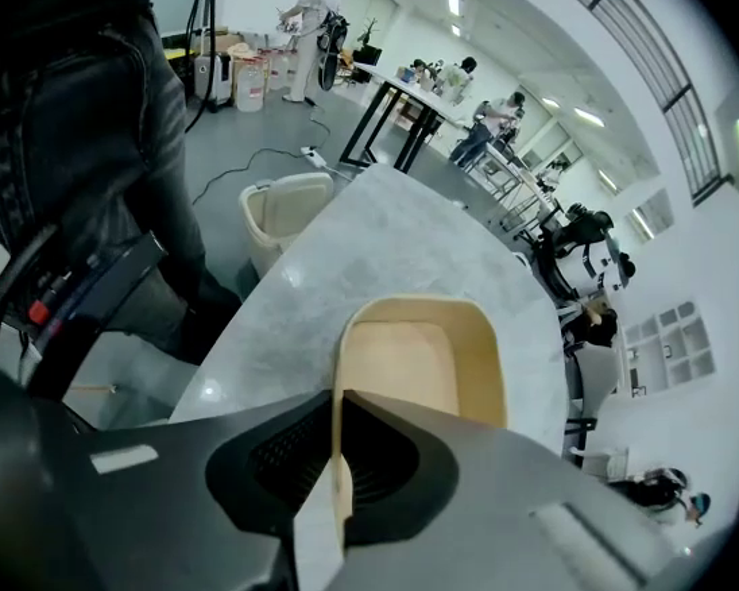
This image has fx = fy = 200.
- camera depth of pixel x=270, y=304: 178 mm.
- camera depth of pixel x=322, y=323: 195 mm.
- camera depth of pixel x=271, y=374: 158 mm.
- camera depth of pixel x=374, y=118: 2244 mm.
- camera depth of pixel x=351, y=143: 1286 mm.
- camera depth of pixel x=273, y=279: 187 mm.
